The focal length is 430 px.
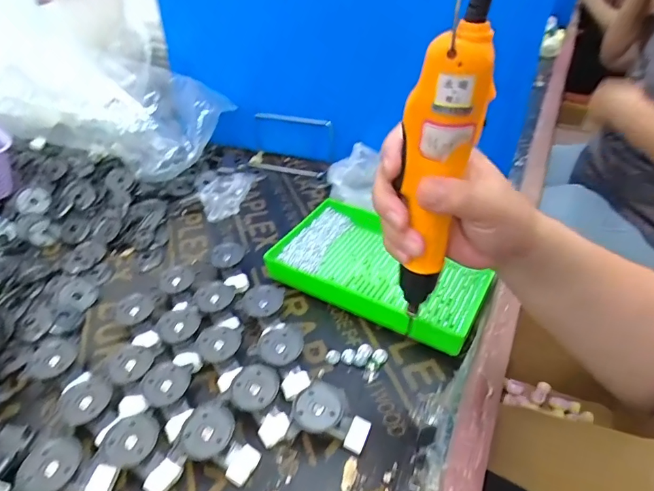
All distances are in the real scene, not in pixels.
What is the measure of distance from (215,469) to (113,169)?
51.4cm

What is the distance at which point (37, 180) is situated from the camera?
2.054 feet

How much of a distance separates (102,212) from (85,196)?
1.83 inches

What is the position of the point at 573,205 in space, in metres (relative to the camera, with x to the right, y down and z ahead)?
(0.551, -0.089, 0.958)

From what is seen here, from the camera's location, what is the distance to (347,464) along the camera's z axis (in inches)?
14.15

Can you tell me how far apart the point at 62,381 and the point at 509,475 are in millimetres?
836

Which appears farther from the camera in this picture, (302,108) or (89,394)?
(302,108)

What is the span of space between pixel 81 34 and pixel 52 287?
638mm

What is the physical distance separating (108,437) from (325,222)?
0.349 m

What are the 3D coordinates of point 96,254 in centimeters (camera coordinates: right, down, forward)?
(-31.7, 1.2, 58.8)

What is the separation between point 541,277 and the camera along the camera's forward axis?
0.320 metres

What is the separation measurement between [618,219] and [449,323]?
67.7 cm

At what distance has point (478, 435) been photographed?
366 mm

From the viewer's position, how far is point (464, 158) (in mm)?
255

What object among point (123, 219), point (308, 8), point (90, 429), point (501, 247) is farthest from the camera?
point (123, 219)

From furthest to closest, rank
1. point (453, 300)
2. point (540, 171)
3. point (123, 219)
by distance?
point (540, 171)
point (123, 219)
point (453, 300)

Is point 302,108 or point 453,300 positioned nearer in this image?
point 453,300

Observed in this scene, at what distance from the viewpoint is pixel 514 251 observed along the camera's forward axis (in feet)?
0.972

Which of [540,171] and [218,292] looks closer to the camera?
[218,292]

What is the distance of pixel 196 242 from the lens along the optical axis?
1.979ft

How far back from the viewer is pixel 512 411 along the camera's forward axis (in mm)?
833

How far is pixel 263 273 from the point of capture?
0.547 m

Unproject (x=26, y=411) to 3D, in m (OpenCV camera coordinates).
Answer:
(-0.281, 0.155, 0.401)
